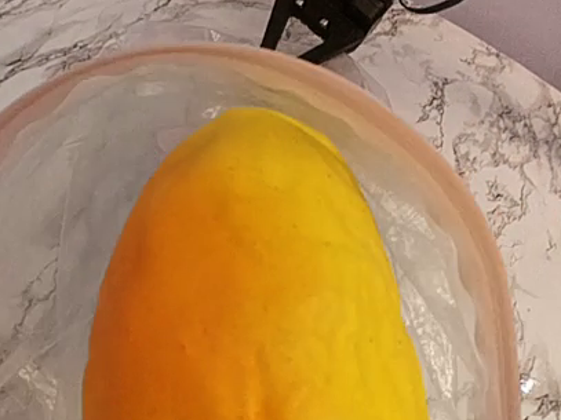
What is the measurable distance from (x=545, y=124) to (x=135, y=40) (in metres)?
0.425

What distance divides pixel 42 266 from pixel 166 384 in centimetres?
19.9

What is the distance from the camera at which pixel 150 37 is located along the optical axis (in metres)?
0.379

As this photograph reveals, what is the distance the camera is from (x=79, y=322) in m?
0.218

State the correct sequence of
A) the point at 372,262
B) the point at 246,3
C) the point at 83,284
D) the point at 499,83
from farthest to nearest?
the point at 499,83 > the point at 246,3 > the point at 83,284 > the point at 372,262

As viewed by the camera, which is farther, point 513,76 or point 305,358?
point 513,76

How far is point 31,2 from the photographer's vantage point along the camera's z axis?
388 mm

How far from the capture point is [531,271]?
0.313 metres

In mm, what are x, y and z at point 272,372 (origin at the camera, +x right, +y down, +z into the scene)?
(-1, 23, 63)

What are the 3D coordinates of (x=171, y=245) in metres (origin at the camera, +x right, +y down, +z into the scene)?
(-0.019, 0.006, 0.078)

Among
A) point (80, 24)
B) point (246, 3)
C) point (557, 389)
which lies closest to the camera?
point (557, 389)

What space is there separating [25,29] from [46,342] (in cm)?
30.0

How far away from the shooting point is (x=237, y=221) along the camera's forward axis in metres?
0.078

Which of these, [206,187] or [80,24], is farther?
[80,24]

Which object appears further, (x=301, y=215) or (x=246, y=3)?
(x=246, y=3)

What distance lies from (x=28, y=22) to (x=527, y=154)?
1.588 feet

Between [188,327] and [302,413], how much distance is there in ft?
0.072

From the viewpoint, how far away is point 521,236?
0.334m

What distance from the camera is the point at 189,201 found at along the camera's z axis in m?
0.082

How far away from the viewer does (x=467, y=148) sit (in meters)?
0.382

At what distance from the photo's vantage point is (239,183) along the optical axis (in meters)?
0.083

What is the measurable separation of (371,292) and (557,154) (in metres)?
0.443

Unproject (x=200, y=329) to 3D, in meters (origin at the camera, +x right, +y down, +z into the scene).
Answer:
(-0.012, 0.018, 0.068)
